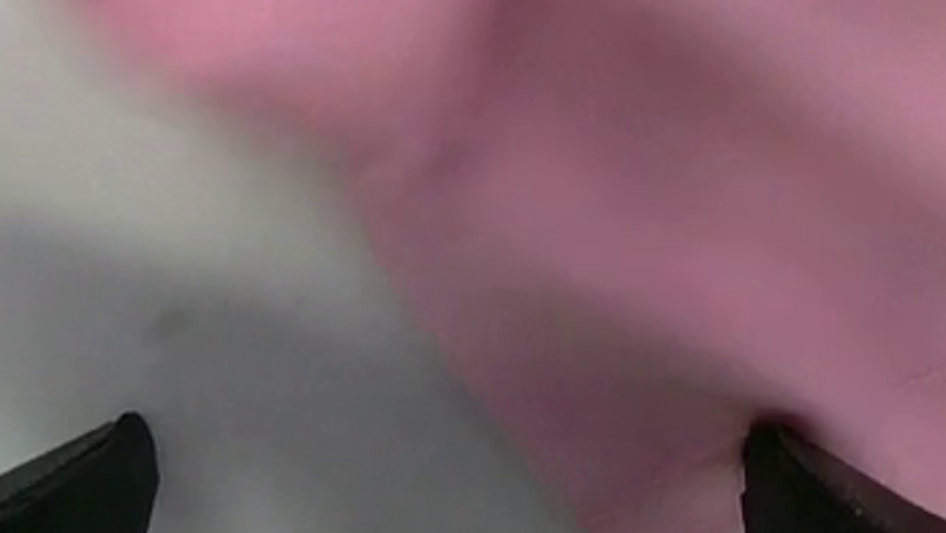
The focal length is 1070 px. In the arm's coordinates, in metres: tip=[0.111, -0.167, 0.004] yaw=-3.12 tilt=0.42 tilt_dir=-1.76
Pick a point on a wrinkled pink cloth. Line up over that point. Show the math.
Wrinkled pink cloth: at (844, 44)
Spot straight below the gripper: (442, 434)
Offset right in the picture ≈ 0.048 m
Offset up in the picture ≈ 0.056 m
Picture right, in the arm's axes = (cos(yaw), sin(yaw)) = (cos(-3.12), sin(-3.12)) = (-1.000, -0.022)
Picture up, in the arm's axes = (-sin(yaw), cos(yaw)) = (0.022, -1.000)
Move = offset right × picture right + offset up × picture up = 0.048 × (-1.000, -0.022) + 0.056 × (0.022, -1.000) = (-0.047, -0.057) m
Target = tip + move = (0.111, -0.167) + (-0.047, -0.057) = (0.064, -0.224) m
Length of the move = √((-0.047)² + (-0.057)²) = 0.074 m
Lined up before moving (within 0.02 m)? 0.074 ≥ 0.02, so no
